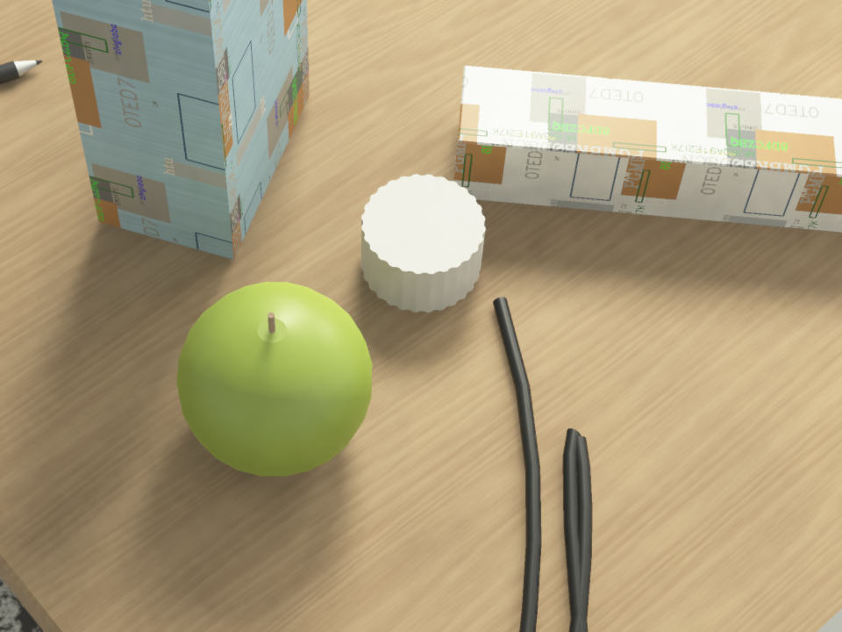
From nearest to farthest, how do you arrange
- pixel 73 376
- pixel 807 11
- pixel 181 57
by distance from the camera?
pixel 181 57
pixel 73 376
pixel 807 11

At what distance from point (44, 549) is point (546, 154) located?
261 mm

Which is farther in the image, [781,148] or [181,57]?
[781,148]

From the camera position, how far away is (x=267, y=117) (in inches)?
26.55

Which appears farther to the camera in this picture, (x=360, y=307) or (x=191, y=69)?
(x=360, y=307)

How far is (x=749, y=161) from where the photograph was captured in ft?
2.22

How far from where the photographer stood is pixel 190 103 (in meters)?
0.61

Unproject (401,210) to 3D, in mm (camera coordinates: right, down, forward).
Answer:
(-8, -44, 669)

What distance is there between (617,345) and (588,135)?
90mm

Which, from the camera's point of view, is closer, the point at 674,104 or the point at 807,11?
the point at 674,104

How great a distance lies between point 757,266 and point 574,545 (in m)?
0.16

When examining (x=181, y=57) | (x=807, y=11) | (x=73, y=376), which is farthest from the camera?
(x=807, y=11)

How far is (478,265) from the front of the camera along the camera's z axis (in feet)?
2.21

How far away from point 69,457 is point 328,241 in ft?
0.48

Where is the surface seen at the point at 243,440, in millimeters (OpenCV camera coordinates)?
(-65, 45, 585)

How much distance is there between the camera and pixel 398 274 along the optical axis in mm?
656

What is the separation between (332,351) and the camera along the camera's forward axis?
58.9cm

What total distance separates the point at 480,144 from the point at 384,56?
0.10 meters

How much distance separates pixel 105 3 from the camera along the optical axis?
0.57 m

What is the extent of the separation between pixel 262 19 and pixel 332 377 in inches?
5.81

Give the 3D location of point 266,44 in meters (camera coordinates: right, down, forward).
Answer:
(-0.062, -0.109, 0.642)

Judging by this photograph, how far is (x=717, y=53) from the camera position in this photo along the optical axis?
2.504 feet

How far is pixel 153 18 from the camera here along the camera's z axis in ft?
1.88
